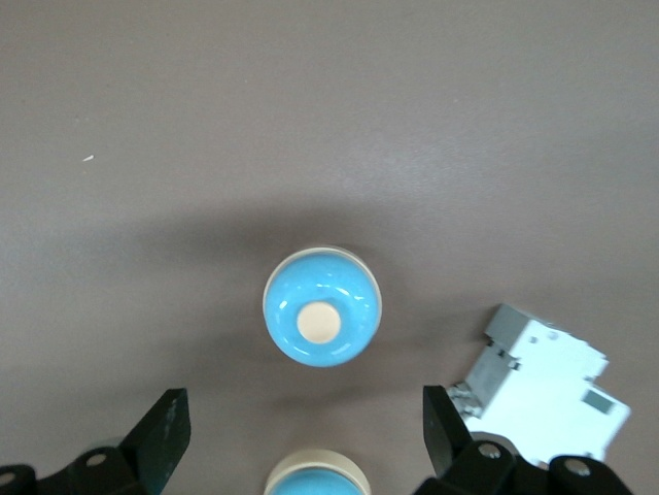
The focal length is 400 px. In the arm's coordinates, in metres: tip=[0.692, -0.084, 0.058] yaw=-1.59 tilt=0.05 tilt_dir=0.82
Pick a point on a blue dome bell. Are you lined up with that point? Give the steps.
Blue dome bell: at (322, 320)
Going straight down, the gripper lands at: (311, 365)
Offset right in the image ~ 0.007 m
Offset up in the image ~ 0.025 m
Image right, in the arm's axes = (cos(yaw), sin(yaw)) = (cos(-1.59), sin(-1.59)) = (-0.019, -1.000)
Image up, in the arm's axes = (-sin(yaw), cos(yaw)) = (1.000, -0.019)
Move = offset right * image right + offset up * image up = 0.007 * (-0.019, -1.000) + 0.025 * (1.000, -0.019) = (0.025, -0.007) m
New position = tip + move = (0.692, -0.084) + (0.025, -0.007) = (0.717, -0.091) m
Length of the move = sqrt(0.025**2 + (-0.007)**2) = 0.026 m
Lined up (within 0.02 m)? 0.026 >= 0.02, so no
